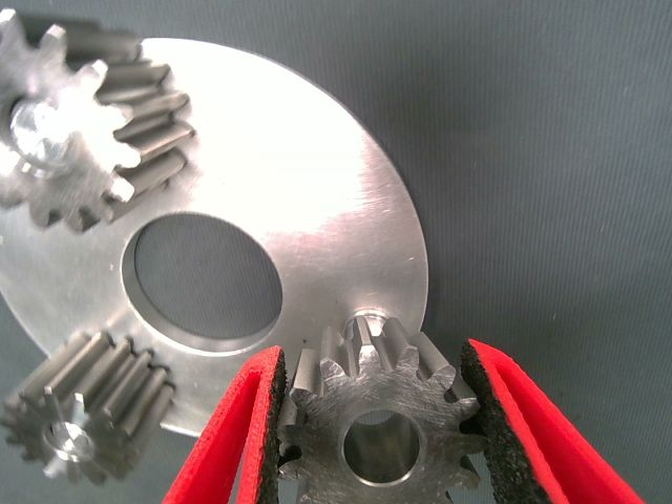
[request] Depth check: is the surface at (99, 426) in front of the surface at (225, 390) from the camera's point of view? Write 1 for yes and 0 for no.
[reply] 1
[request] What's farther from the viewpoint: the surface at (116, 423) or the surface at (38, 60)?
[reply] the surface at (116, 423)
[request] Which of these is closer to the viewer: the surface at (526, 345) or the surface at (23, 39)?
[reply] the surface at (23, 39)
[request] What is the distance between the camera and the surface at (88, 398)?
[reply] about 114 mm
